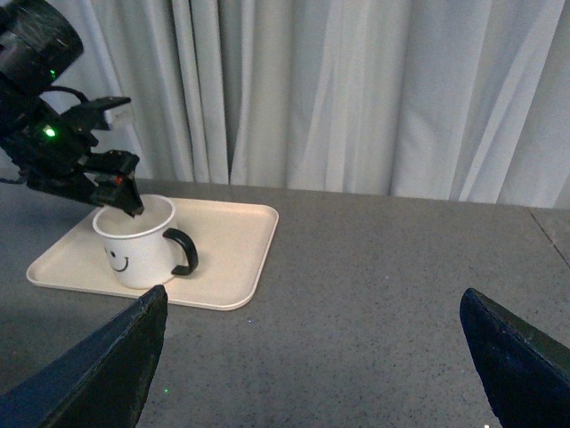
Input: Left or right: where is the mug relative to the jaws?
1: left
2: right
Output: 1
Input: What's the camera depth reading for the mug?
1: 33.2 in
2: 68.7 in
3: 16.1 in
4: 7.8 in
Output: 3
